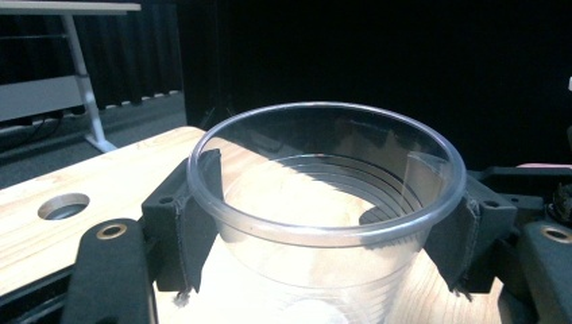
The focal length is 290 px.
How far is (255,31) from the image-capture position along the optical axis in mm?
1132

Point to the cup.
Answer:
(324,182)

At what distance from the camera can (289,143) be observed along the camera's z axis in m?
0.143

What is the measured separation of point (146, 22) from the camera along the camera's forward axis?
2.072 m

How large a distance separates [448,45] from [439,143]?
79.4 cm

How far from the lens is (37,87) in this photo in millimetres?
1335

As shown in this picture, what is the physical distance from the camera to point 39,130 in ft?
5.584

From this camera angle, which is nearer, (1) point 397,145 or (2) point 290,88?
(1) point 397,145

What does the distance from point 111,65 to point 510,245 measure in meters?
2.362

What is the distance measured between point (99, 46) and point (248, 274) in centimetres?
229.1

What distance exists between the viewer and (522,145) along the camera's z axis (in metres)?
0.702

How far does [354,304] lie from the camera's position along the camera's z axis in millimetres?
76

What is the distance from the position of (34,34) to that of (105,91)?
0.503 m

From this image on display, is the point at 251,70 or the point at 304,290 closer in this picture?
the point at 304,290

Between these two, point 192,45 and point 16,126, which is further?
point 16,126

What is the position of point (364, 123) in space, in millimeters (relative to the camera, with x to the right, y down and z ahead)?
(35, -17, 129)

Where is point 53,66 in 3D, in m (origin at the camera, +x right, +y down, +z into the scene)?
(-1.316, -0.540, 1.648)

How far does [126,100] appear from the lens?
2137 mm
